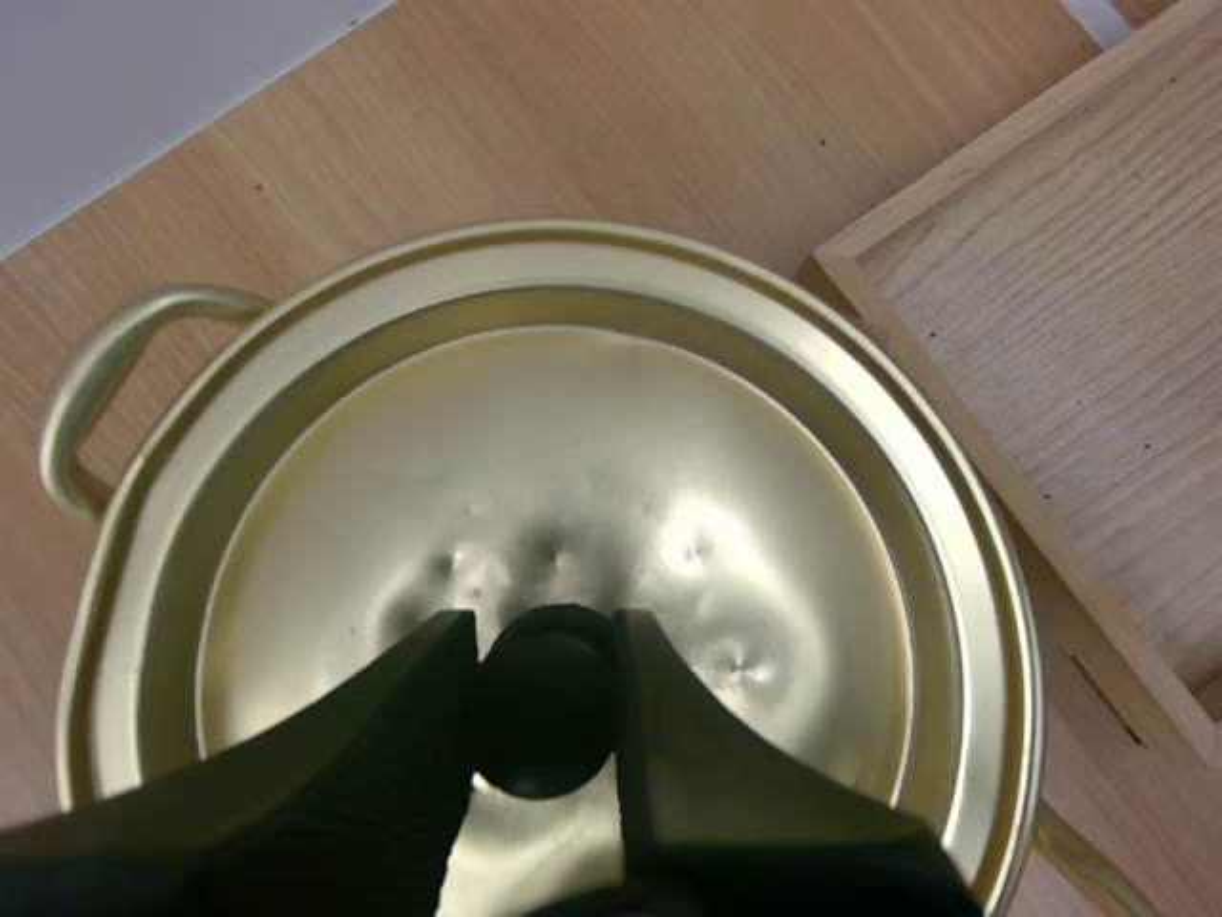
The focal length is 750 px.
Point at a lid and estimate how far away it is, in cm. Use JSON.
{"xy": [510, 419], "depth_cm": 14.4}
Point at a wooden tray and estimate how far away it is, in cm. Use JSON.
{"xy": [1041, 277], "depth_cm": 20.9}
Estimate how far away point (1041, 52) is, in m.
0.23
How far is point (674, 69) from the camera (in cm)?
22.9
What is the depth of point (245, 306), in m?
0.14
